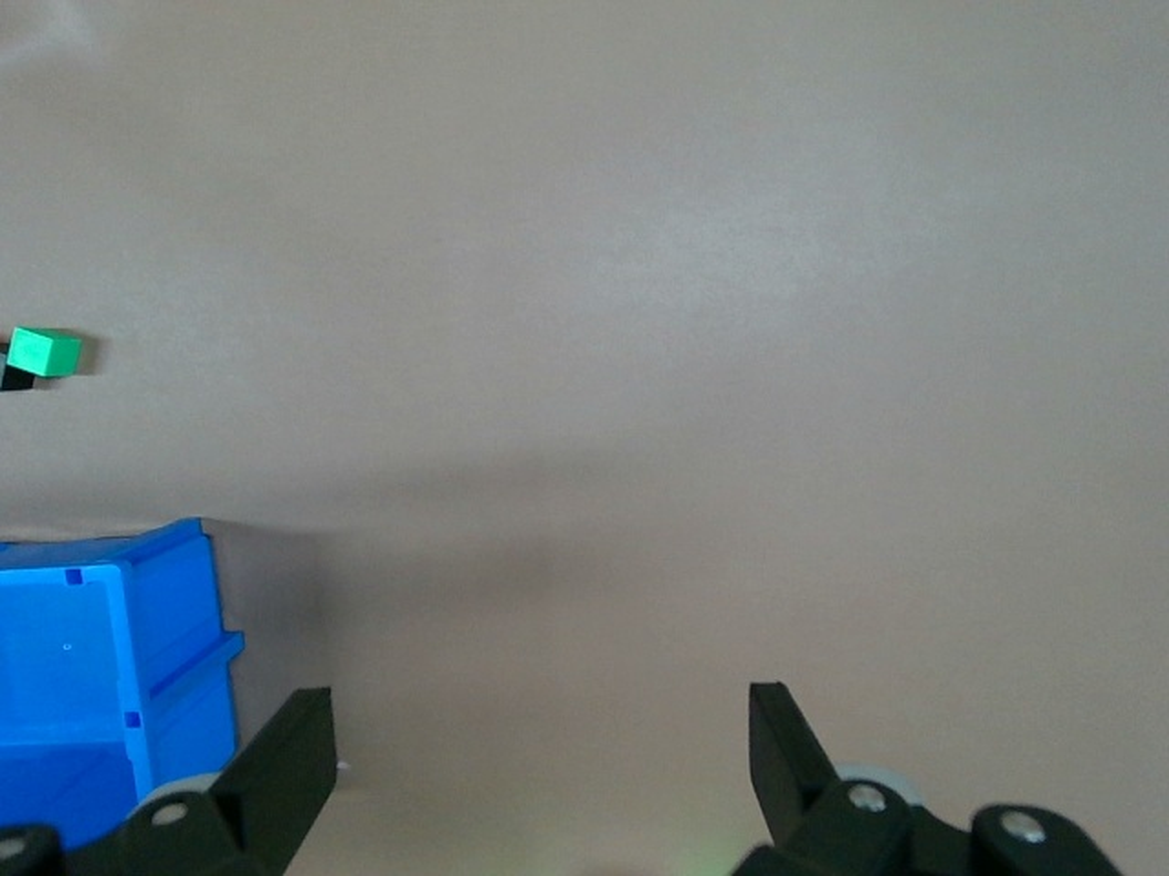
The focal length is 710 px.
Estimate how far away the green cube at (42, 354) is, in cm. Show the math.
True size ≈ 4.0 cm
Endpoints: (38, 374), (49, 330)
Size in the image = √((49 − 38)² + (374 − 330)²) = 45 px
Distance = focal length × true size / size in the image = 710 × 4.0 / 45 = 63.1 cm
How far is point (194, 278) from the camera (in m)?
0.643
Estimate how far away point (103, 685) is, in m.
0.692
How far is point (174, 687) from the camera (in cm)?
58.5
